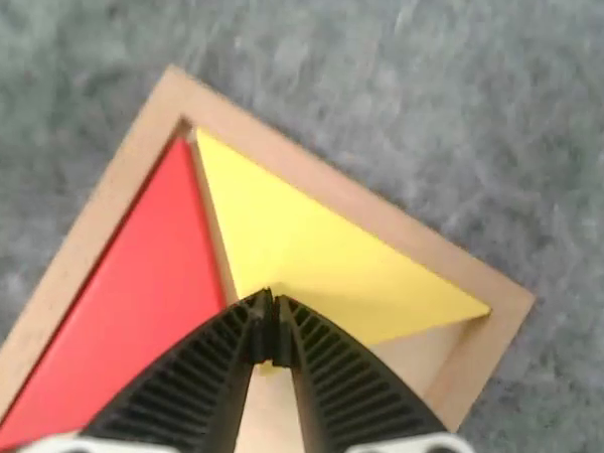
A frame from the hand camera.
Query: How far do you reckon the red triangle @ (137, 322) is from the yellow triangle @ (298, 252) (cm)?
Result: approximately 4.6 cm
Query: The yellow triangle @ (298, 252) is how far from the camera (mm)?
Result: approximately 124 mm
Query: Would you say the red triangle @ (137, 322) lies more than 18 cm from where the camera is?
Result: nope
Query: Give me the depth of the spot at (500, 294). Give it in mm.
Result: approximately 131 mm
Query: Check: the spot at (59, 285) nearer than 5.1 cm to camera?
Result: nope
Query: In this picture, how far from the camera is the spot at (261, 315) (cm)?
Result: approximately 11.2 cm
